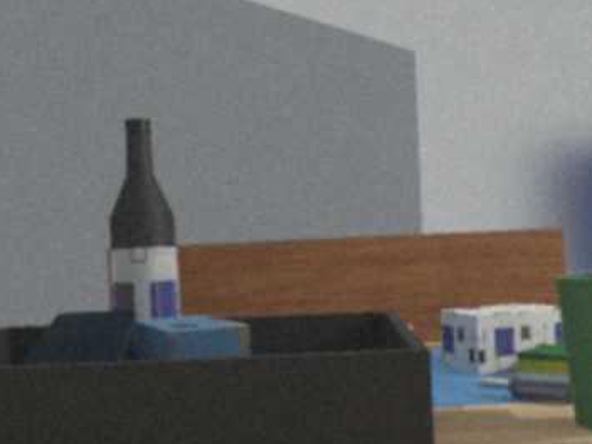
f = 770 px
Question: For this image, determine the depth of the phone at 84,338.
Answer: 64.4cm.

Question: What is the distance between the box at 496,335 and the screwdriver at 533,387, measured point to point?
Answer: 15.4cm.

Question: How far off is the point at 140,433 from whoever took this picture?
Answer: 49.0cm.

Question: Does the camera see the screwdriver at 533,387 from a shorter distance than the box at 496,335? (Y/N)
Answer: Y.

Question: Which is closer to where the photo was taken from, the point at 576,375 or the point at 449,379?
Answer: The point at 576,375.

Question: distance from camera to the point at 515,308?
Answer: 85.6cm.

